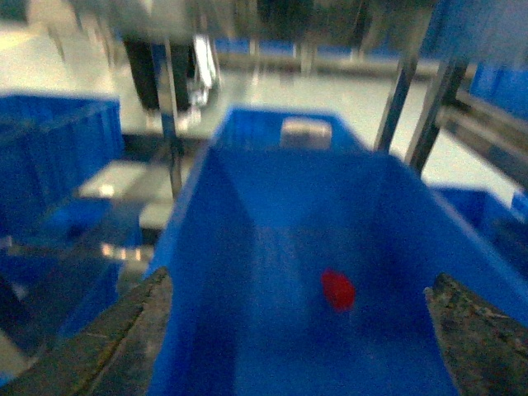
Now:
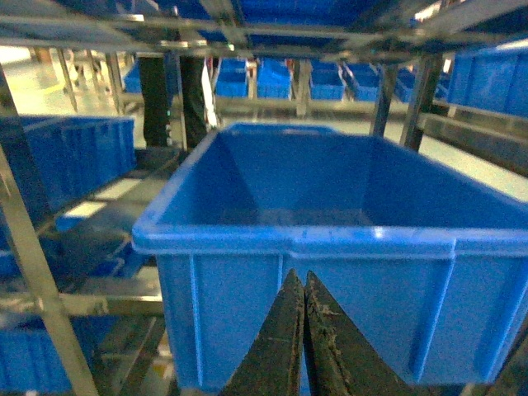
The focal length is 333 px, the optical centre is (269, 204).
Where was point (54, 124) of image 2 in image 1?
[19, 133]
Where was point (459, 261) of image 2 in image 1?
out of view
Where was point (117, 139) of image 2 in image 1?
[100, 128]
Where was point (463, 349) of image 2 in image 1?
out of view
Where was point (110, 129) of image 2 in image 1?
[91, 120]
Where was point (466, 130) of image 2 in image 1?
[491, 141]
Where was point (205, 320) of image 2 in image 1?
out of view
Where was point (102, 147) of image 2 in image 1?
[84, 139]
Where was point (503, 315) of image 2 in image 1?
out of view
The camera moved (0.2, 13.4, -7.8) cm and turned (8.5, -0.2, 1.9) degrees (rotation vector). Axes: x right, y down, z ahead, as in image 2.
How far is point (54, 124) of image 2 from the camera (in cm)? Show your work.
In image 1: (19, 133)
Lens distortion: small
Corrected for the turn = (19, 133) rotated by (-8.5, 0.2, -1.9) degrees = (24, 192)
Parallax in y = 192 - 124 = 68 px
Pixels from centre = 192 - 204 = -12 px
Depth = (focal length * move down - pixels from centre * move ahead) / parallax = (333 * 13.4 - (-12) * (-7.8)) / 68 = (4462.2 - 93.6) / 68 = 4368.6 / 68 = 64.2 cm
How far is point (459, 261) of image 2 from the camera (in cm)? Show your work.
In image 1: out of view, so can't triangulate
Depth ~ 25.7 cm
